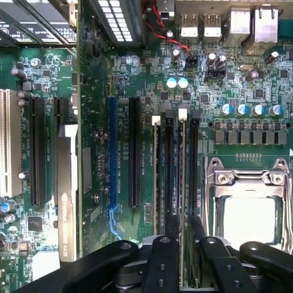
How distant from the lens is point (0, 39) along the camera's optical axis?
0.646 feet

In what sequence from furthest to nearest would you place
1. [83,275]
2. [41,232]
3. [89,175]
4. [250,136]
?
[41,232], [250,136], [89,175], [83,275]

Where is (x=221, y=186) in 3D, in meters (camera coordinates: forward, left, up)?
(0.194, -0.062, -0.034)

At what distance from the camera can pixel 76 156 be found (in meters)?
0.137

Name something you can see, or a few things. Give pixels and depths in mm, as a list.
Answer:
- white latch [183,114]: 182 mm
- silver processor socket [249,213]: 192 mm

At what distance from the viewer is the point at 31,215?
0.699ft

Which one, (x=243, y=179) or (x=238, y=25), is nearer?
(x=238, y=25)

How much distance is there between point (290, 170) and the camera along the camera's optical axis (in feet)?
0.639

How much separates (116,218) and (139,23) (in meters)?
0.153

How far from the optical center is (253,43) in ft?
0.562

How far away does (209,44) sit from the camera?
196 mm

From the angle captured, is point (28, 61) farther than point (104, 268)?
Yes

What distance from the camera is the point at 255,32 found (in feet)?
0.543

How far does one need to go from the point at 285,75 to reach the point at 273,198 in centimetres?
10.4

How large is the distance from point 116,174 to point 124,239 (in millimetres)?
56

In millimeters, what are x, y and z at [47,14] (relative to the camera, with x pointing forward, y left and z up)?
(155, 61, 83)

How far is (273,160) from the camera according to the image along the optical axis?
19.5 cm

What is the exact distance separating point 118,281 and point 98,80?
0.121m
